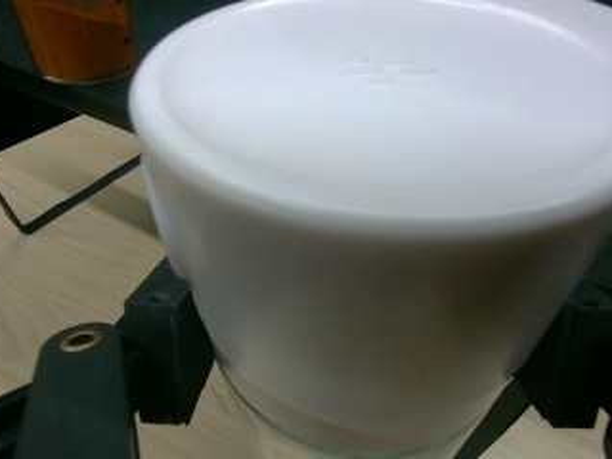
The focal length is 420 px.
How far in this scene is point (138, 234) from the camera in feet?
1.48

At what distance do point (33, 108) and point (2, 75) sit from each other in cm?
46.4

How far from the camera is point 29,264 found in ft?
1.35

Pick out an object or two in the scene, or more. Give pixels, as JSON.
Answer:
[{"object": "white lid", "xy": [398, 96]}]

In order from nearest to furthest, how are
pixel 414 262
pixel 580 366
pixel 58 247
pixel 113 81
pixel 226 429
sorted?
pixel 414 262, pixel 580 366, pixel 113 81, pixel 226 429, pixel 58 247

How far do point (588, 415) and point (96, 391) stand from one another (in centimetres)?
8.2

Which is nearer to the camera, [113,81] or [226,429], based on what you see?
[113,81]

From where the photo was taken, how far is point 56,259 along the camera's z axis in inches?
16.52

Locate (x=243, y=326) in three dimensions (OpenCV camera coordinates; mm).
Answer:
(-9, 15, 63)

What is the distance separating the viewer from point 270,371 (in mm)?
68

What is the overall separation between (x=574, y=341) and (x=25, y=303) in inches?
17.11

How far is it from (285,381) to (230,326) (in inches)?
0.51

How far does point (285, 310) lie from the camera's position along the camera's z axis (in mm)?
55

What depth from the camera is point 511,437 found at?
0.32 metres

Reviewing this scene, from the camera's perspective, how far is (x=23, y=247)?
42.9 cm

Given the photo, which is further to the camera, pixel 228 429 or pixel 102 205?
pixel 102 205

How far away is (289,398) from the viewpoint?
71mm

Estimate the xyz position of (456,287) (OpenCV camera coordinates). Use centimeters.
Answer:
(1.8, 0.7, 4.8)
